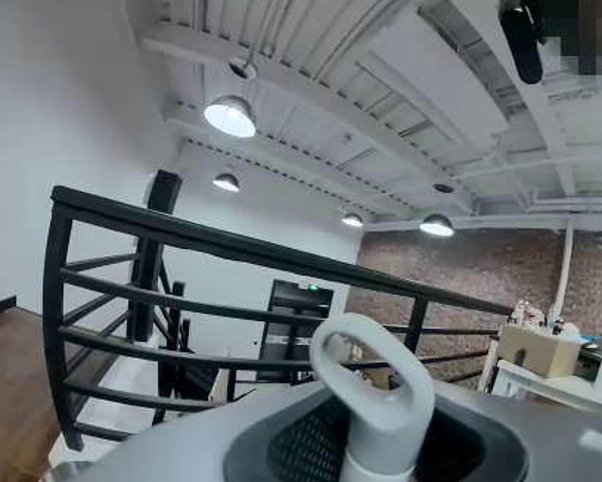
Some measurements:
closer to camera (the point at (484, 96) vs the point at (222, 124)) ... point at (484, 96)
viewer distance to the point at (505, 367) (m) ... 0.5
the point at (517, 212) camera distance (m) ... 2.6
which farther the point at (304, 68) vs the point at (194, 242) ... point at (304, 68)
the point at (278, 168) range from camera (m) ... 5.6
